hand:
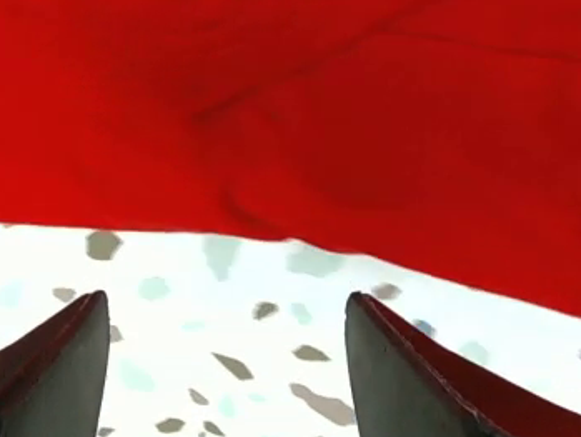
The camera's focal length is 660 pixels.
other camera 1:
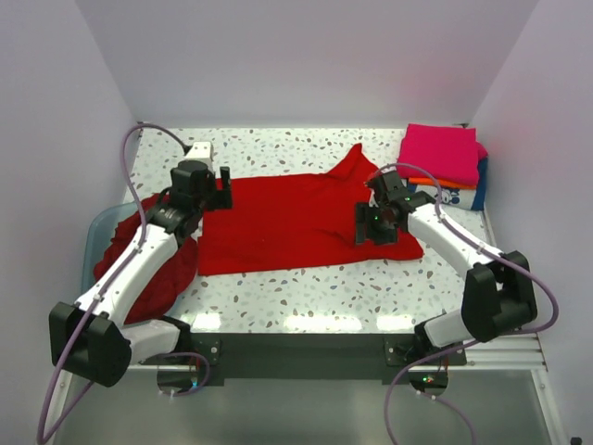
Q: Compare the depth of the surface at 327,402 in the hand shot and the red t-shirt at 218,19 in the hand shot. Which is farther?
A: The surface at 327,402 in the hand shot
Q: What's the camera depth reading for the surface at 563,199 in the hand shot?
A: Approx. 7.6 inches
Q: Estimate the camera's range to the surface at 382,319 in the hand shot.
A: Approx. 4.9 inches
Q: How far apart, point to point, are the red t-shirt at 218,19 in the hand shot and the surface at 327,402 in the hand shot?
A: Approx. 5.9 inches
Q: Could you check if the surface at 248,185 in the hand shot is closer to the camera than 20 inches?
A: Yes
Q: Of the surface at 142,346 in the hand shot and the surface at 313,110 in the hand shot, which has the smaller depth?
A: The surface at 313,110 in the hand shot
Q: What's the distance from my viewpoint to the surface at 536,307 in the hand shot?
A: Approx. 8.8 inches
